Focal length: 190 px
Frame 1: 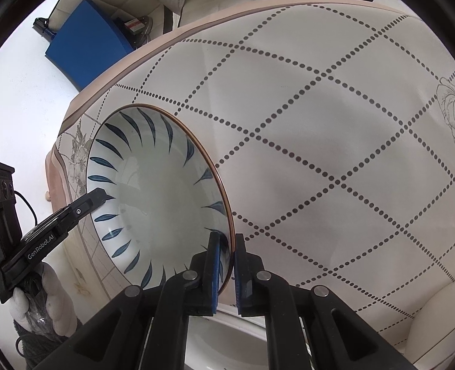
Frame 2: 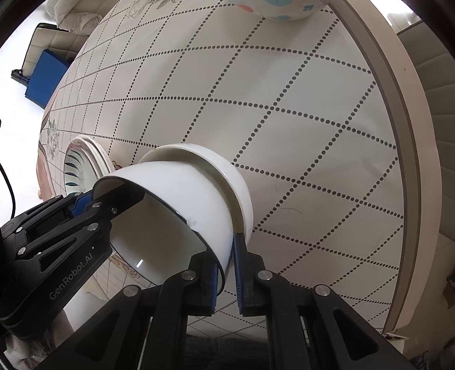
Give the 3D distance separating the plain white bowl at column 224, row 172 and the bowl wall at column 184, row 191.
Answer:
0.038 m
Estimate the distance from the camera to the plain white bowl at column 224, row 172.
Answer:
0.129 m
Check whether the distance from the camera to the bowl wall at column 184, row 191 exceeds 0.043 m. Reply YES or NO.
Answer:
YES
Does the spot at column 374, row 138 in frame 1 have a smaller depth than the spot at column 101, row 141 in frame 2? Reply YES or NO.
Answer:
YES
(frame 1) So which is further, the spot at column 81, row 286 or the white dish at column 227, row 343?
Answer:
The spot at column 81, row 286
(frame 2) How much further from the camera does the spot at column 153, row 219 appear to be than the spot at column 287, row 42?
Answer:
0.045 m
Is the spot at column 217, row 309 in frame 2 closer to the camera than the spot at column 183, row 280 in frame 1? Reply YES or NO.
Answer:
NO
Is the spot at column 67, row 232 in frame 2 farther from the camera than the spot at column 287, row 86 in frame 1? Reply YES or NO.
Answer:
NO
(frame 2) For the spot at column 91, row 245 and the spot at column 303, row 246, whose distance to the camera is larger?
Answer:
The spot at column 303, row 246
